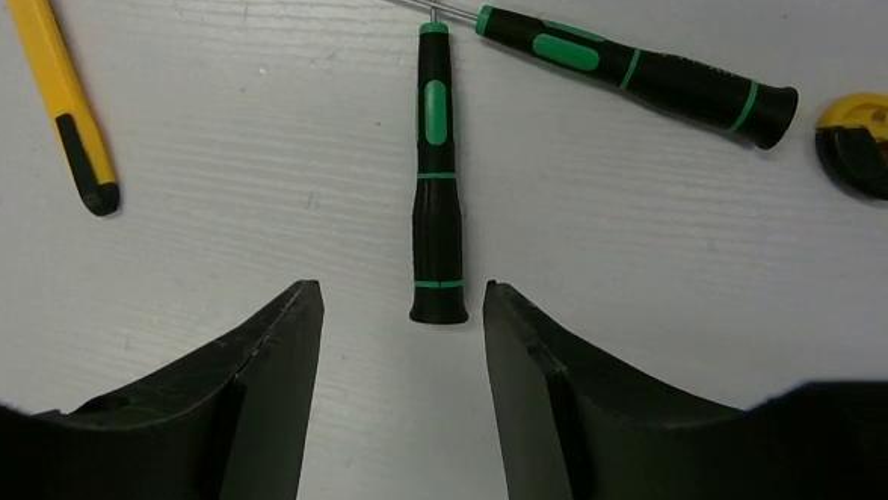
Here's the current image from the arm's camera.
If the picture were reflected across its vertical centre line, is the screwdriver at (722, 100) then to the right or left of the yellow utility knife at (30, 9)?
left

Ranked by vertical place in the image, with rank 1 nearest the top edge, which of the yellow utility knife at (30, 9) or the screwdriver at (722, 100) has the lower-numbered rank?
the yellow utility knife

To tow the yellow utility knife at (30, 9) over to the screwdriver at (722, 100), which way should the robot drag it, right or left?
right

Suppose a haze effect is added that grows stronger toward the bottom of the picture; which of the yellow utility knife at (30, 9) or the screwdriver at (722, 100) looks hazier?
the screwdriver

